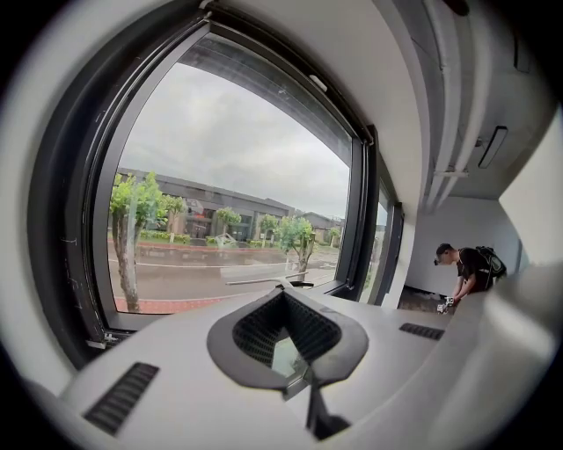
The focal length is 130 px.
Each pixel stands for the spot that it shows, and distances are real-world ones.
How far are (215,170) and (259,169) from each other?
0.12m

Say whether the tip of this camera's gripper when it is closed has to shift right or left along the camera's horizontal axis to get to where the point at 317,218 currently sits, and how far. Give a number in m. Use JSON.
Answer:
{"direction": "right", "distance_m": 0.132}

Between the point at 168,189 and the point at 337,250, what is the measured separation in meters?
0.68

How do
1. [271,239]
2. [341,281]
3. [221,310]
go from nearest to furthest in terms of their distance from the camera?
[221,310] → [271,239] → [341,281]

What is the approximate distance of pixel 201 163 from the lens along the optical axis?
0.837 ft

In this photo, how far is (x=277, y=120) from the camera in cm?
35.1

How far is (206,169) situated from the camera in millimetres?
266

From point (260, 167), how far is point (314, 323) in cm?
36.5

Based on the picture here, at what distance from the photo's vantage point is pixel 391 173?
1.01m

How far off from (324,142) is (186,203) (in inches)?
21.00

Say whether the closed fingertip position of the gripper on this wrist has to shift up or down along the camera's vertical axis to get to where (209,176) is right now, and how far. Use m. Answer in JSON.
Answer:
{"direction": "up", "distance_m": 0.163}

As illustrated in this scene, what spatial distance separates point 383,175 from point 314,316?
1.45 metres

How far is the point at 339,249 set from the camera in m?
0.62

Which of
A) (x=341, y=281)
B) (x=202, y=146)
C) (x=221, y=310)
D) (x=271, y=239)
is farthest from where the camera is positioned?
(x=341, y=281)

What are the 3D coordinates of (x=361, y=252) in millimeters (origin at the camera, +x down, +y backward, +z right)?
(136, -566, 378)

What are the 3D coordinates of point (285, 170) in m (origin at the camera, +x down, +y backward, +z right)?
(-0.167, -0.400, 0.011)

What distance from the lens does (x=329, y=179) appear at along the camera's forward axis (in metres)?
0.53

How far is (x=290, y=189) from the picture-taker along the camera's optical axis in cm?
42.4

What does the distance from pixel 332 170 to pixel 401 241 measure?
2.89 metres

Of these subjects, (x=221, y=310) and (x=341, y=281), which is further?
(x=341, y=281)

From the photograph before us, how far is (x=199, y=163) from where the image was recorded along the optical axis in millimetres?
253

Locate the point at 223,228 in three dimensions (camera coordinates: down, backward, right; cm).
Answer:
(1.3, -32.1, -14.7)

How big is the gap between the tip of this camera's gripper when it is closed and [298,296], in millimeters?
22

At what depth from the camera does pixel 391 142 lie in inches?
25.34

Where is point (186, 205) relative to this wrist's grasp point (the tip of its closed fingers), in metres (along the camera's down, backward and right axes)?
(-0.095, -0.146, -0.220)

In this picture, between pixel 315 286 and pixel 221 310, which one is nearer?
pixel 221 310

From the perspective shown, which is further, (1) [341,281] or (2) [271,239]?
(1) [341,281]
